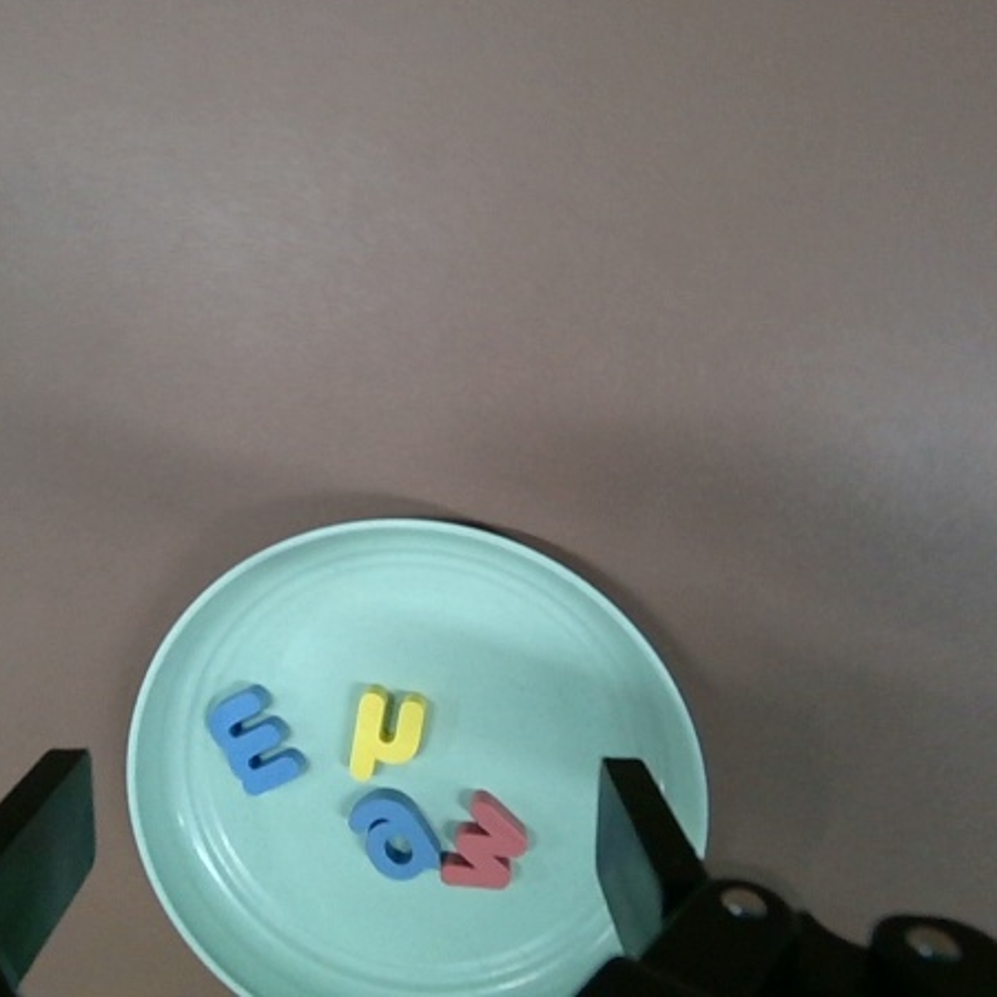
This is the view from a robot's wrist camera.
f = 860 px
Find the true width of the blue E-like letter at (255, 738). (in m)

0.025

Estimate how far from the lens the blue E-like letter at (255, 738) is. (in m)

0.313

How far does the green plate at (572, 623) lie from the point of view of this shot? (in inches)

11.6

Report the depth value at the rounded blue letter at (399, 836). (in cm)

31.4

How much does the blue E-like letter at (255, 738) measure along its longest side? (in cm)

3.9

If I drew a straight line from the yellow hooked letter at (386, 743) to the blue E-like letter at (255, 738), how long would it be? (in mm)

49

